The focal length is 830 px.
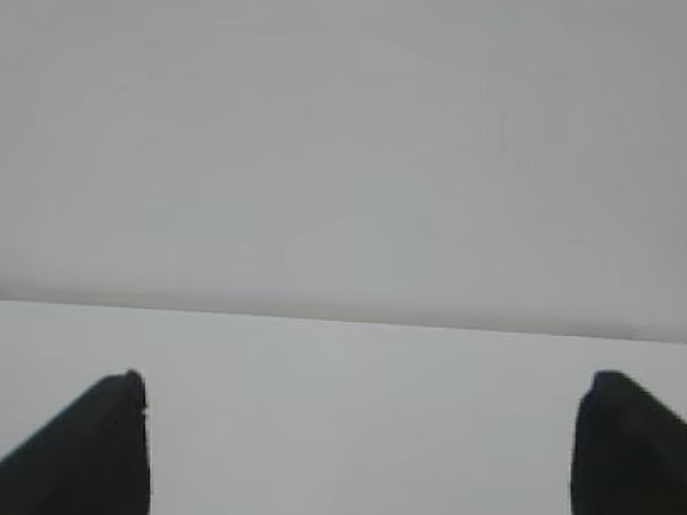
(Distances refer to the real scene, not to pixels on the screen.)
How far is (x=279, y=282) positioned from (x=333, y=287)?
0.131 feet

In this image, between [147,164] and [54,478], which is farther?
[147,164]

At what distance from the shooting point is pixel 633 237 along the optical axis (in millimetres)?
532

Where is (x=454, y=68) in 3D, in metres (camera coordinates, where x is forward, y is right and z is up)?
(0.480, 0.065, 0.111)

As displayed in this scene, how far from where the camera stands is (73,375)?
565mm

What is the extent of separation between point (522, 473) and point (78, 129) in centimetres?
35.6

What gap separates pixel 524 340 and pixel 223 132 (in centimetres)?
25.0

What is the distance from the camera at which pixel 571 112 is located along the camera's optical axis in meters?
0.485

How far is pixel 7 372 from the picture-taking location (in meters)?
0.570

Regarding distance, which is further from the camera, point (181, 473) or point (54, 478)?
point (181, 473)

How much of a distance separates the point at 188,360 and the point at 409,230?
0.175m

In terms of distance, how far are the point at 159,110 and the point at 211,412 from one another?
7.72 inches

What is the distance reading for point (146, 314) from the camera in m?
0.613

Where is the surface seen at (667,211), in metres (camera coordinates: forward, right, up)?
(0.515, 0.203, 0.029)

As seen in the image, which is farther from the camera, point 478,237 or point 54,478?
point 478,237

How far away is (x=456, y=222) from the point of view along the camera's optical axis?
0.548 meters

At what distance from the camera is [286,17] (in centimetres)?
47.8

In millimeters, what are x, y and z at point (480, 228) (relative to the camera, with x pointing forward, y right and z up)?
(547, 91, 19)

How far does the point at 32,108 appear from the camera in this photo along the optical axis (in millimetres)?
547

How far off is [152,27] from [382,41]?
0.138 meters

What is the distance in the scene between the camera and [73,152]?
22.20 inches
